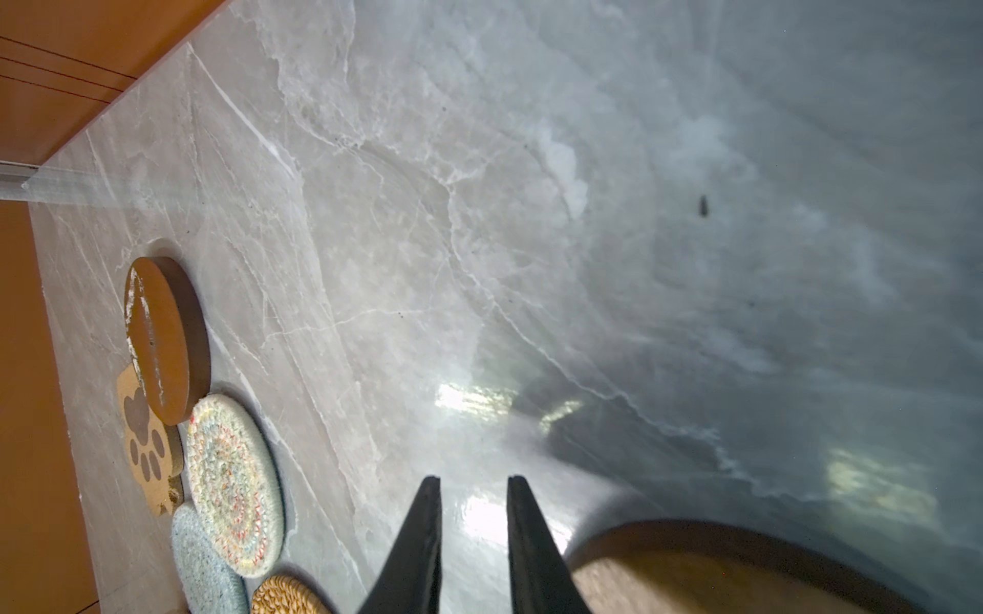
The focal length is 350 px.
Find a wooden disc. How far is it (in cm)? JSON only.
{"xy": [165, 323], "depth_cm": 22.3}
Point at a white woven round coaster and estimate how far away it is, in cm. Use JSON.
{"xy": [230, 463], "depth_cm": 20.5}
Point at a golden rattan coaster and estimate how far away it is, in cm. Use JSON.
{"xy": [281, 595], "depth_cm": 19.2}
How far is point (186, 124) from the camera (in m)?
0.202
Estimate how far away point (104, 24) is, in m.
0.219
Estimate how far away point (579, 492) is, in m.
0.100
